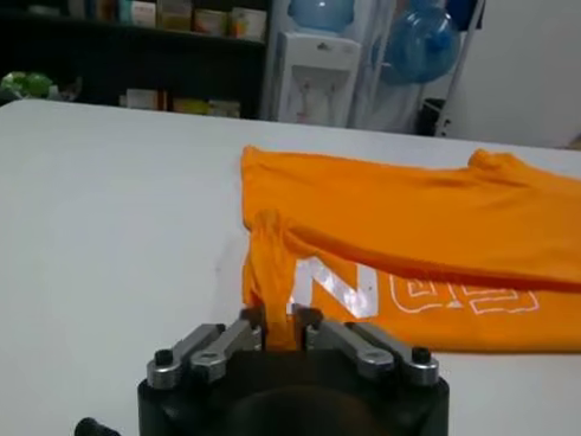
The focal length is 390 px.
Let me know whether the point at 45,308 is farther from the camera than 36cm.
No.
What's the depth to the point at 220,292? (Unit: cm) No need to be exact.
26cm.
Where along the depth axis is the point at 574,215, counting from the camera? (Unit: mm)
460mm.
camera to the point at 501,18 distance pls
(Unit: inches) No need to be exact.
75in.
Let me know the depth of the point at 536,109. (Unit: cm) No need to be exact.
213cm.
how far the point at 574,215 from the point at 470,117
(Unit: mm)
1836mm.
